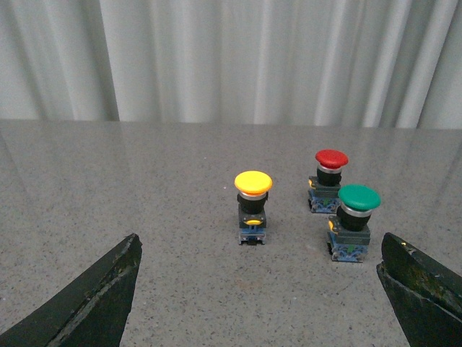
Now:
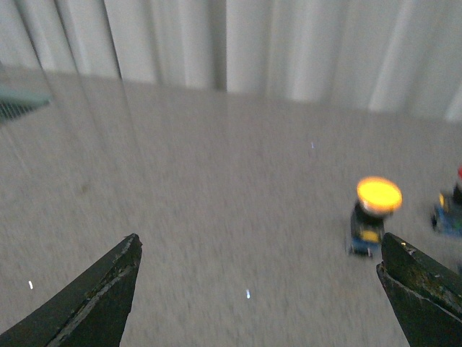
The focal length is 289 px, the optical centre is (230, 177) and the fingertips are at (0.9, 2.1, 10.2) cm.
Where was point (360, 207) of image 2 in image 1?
[240, 197]
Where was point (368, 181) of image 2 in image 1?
[243, 173]
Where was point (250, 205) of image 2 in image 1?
[145, 221]
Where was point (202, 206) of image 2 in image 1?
[93, 231]
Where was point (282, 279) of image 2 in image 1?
[180, 281]
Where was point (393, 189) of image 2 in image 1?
[265, 176]
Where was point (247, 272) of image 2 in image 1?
[144, 281]
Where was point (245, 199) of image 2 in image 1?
[139, 217]
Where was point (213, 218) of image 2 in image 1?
[105, 240]
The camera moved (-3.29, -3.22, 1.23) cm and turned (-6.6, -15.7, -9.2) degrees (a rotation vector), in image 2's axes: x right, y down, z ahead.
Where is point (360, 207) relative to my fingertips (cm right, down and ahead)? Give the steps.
In image 1: (240, 197)
Lens distortion: small
With the camera's turn undone = (240, 197) rotated by (6.6, 15.7, 9.2) degrees = (321, 172)
Shift in x = 321 - 360 = -39 px
Pixels from centre = 321 - 230 = 91 px
Depth = (focal length * move right - pixels from centre * move ahead) / shift = (289 * (-3.29) - 91 * 1.23) / (-39) = (-950.81 - 111.93) / (-39) = -1062.74 / (-39) = 27.2 cm
Right of the camera = (x - centre x) * depth / focal length = (360 - 230) * 27.2 / 289 = 12.2 cm
Down from the camera = (y - centre y) * depth / focal length = (207 - 177) * 27.2 / 289 = 2.8 cm
From the fingertips = (right, down, depth) - fingertips = (12.2, 2.8, 27.2) - (0.9, 2.1, 10.2) = (11.3, 0.7, 17.0) cm
Would closing now pinch that exact spot? no
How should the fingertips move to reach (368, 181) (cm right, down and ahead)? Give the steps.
In image 1: (243, 173)
Lens distortion: small
With the camera's turn undone = (243, 173) rotated by (6.6, 15.7, 9.2) degrees = (329, 147)
Shift in x = 329 - 368 = -39 px
Pixels from centre = 329 - 230 = 99 px
Depth = (focal length * move right - pixels from centre * move ahead) / shift = (289 * (-3.29) - 99 * 1.23) / (-39) = (-950.81 - 121.77) / (-39) = -1072.58 / (-39) = 27.5 cm
Right of the camera = (x - centre x) * depth / focal length = (368 - 230) * 27.5 / 289 = 13.1 cm
Down from the camera = (y - centre y) * depth / focal length = (181 - 177) * 27.5 / 289 = 0.4 cm
From the fingertips = (right, down, depth) - fingertips = (13.1, 0.4, 27.5) - (0.9, 2.1, 10.2) = (12.2, -1.7, 17.3) cm
Would closing now pinch that exact spot? no
